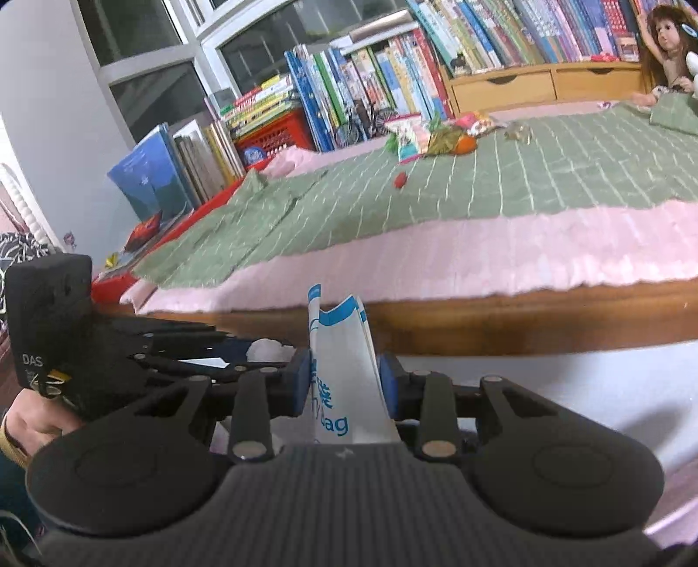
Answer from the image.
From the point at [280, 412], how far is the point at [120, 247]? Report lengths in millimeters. 805 mm
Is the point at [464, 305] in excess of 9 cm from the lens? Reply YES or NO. YES
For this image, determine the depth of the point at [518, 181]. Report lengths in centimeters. 28.1 cm
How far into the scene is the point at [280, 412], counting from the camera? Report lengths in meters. 0.091 m
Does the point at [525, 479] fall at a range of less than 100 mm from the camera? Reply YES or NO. YES
